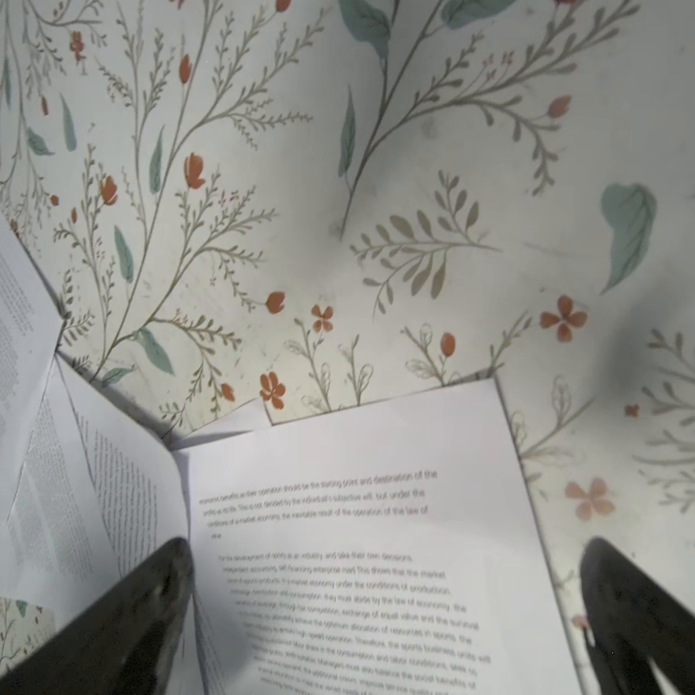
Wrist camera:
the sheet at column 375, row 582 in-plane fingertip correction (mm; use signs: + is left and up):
(4, -81)
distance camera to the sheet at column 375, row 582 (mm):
173
